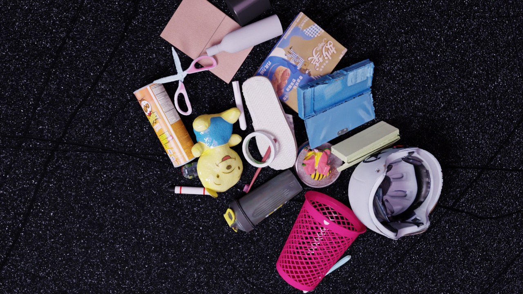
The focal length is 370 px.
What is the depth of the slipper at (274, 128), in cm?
97.9
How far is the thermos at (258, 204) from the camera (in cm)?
102.8
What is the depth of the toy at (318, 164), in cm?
99.8
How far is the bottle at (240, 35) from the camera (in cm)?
94.4
